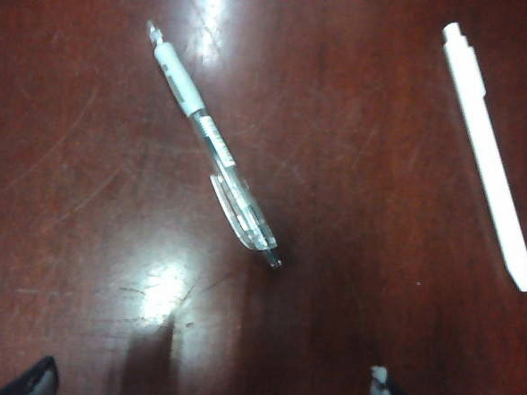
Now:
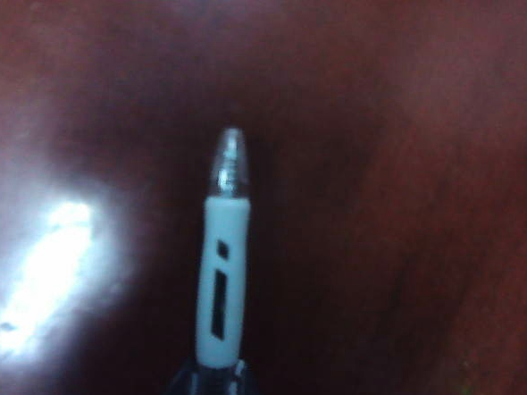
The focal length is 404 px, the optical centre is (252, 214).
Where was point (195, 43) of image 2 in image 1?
out of view
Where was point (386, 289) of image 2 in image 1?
[319, 54]
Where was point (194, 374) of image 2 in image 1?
on the gripper
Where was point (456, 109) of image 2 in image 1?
out of view
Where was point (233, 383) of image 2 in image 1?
on the gripper
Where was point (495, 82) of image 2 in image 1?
out of view
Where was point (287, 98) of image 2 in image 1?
out of view
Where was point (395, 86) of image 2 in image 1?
out of view
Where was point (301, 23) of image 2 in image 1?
out of view
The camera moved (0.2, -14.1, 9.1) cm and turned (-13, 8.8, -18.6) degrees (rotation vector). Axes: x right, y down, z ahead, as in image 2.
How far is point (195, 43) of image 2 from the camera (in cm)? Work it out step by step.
In image 1: out of view, so can't triangulate
Depth by eye: about 9.3 cm
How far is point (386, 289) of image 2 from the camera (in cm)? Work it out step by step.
In image 1: (319, 54)
Lens distortion: small
Without the rotation = (319, 54) rotated by (13, -8.8, 18.6) degrees = (329, -33)
Disparity in y = -33 - 289 = -322 px
Pixels from centre = -33 - 214 = -247 px
Depth = (focal length * move down - pixels from centre * move ahead) / disparity = (404 * (-14.1) - (-247) * 9.1) / (-322) = (-5696.4 - (-2247.7)) / (-322) = -3448.7 / (-322) = 10.7 cm
